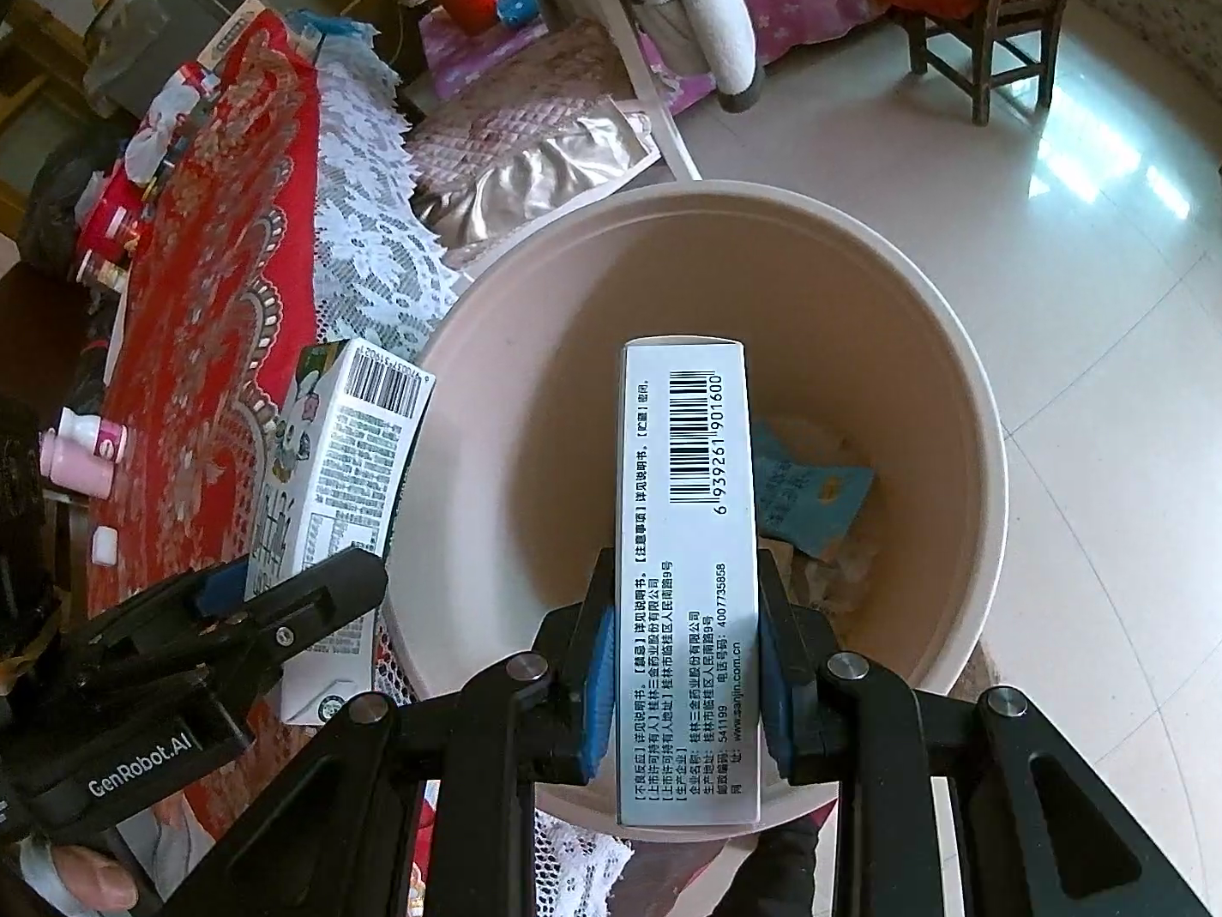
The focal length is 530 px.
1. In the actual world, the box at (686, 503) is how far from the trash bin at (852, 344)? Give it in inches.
6.4 inches.
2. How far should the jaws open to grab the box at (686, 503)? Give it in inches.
1.0 inches.
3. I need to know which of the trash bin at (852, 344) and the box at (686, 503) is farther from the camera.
The trash bin.
